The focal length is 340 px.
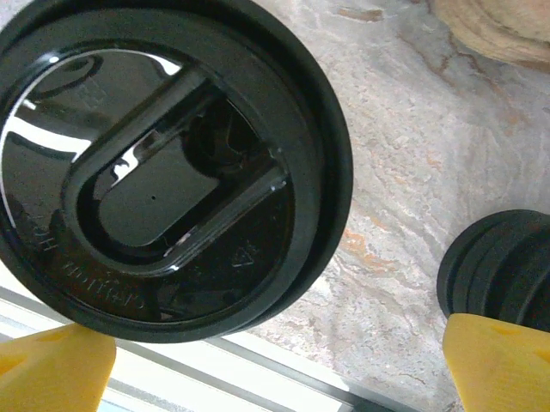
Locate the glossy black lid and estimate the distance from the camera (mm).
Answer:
[163, 162], 75 mm

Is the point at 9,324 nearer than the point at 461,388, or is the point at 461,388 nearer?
the point at 461,388

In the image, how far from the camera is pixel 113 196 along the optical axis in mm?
77

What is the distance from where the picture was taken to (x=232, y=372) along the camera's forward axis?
0.224m

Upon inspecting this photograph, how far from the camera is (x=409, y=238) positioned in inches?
8.02

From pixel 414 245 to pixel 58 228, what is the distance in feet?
0.612

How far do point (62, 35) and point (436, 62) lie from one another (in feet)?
0.583

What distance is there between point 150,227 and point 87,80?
0.035 metres

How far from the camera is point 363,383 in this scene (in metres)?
0.228

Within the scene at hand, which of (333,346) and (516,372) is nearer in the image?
(516,372)

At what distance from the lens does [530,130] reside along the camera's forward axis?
19.0cm

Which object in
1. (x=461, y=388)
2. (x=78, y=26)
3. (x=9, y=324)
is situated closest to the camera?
(x=78, y=26)

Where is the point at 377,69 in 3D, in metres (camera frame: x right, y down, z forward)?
(0.055, -0.074, 0.181)

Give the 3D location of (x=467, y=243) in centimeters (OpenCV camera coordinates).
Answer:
(11.2, 2.2, 19.4)

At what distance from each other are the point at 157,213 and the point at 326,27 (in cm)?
14.8

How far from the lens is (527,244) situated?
16.6cm

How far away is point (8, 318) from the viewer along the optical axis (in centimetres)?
21.3

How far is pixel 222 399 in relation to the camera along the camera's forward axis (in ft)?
0.753
